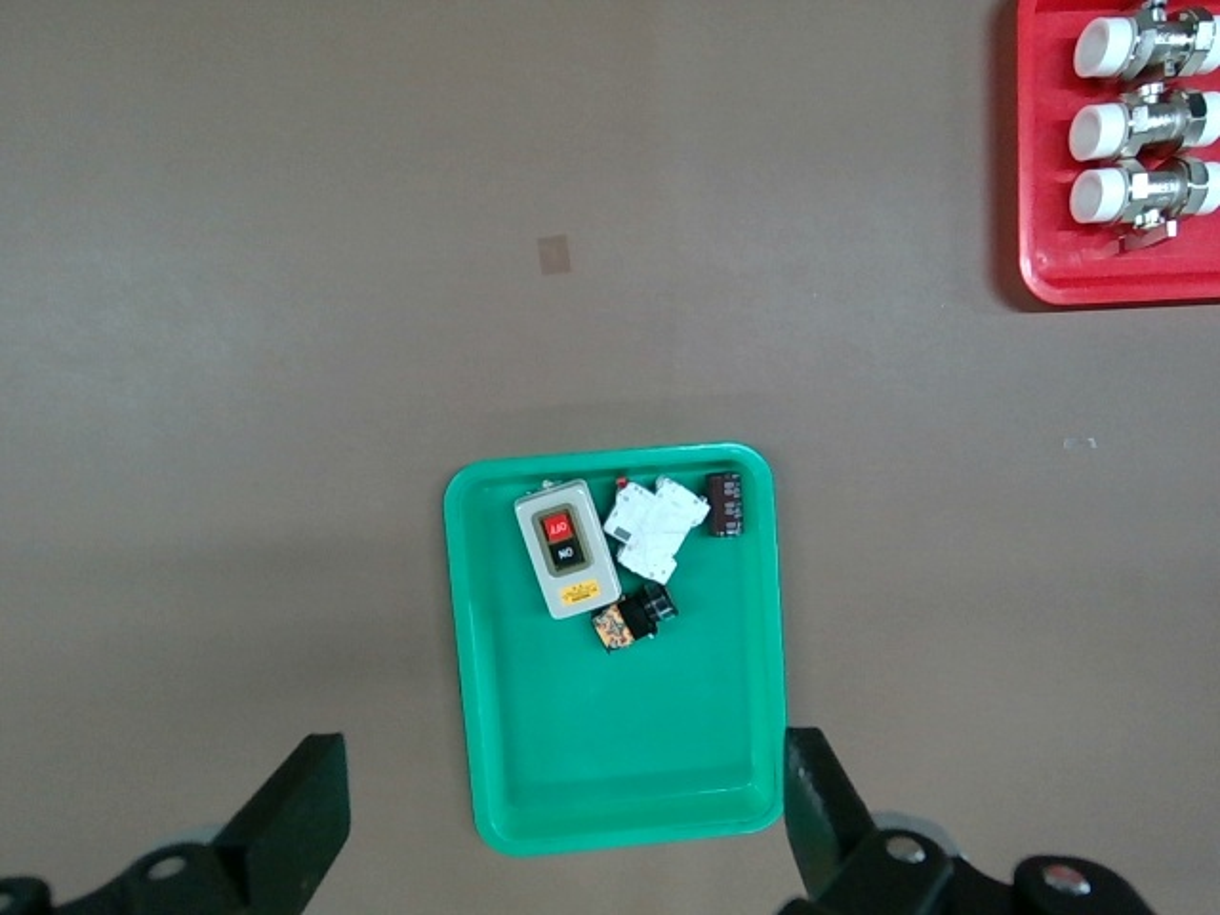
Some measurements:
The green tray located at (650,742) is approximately 0.26m in width.
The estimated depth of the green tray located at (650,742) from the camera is 0.64m.
